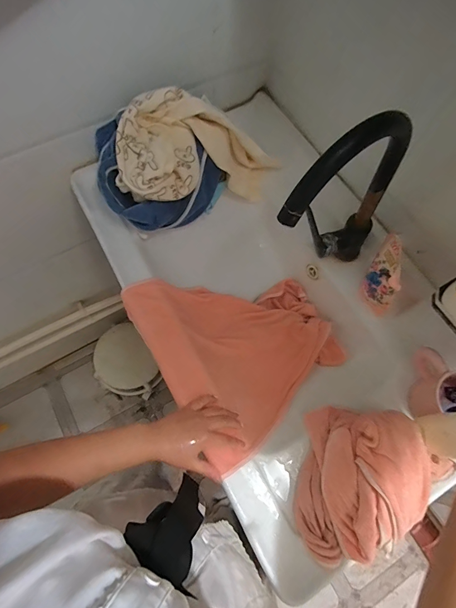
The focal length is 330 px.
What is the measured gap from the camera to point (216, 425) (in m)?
0.48

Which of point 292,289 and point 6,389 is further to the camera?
point 6,389

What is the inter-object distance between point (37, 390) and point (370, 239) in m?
1.23

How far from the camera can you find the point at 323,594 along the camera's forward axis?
1.02m

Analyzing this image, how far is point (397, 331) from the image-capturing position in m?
0.56

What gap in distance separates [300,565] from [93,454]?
0.998ft

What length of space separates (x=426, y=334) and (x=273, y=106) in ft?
1.79

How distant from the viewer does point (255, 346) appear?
0.62m

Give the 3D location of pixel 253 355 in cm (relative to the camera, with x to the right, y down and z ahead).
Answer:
(4.8, 9.5, 61.7)

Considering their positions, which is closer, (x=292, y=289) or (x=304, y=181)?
(x=304, y=181)

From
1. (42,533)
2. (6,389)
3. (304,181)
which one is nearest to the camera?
(42,533)

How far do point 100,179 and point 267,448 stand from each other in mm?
527

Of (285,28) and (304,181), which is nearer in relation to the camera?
(304,181)

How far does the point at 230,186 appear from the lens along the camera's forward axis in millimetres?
666

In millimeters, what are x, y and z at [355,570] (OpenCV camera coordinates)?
(406, 846, 1055)

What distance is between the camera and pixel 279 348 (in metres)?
0.63

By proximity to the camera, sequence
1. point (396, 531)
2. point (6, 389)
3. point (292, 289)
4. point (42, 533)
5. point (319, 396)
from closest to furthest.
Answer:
point (42, 533) < point (396, 531) < point (319, 396) < point (292, 289) < point (6, 389)

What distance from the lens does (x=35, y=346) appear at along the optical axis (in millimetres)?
1026

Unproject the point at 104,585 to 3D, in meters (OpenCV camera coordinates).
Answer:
(-0.080, 0.184, 0.217)

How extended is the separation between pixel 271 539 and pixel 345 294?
0.42 meters

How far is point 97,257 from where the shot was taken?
921mm

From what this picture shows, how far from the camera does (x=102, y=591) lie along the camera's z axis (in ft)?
0.70

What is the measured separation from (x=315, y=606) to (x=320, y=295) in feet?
3.28
